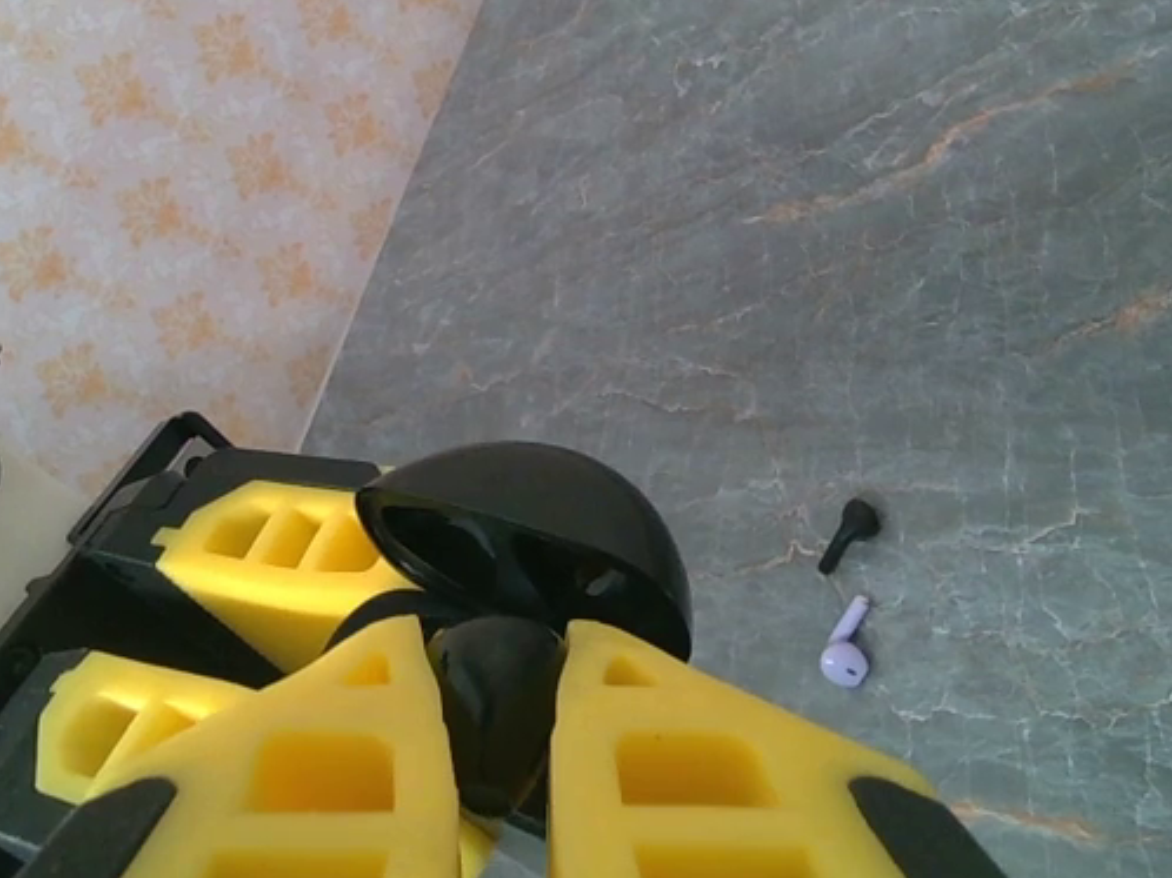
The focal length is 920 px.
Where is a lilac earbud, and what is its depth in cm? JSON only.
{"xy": [846, 643], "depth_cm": 33.9}
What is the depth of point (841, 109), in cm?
44.4
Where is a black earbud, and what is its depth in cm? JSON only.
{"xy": [504, 695], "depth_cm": 8.0}
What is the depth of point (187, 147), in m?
0.728
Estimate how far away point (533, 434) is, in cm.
52.6
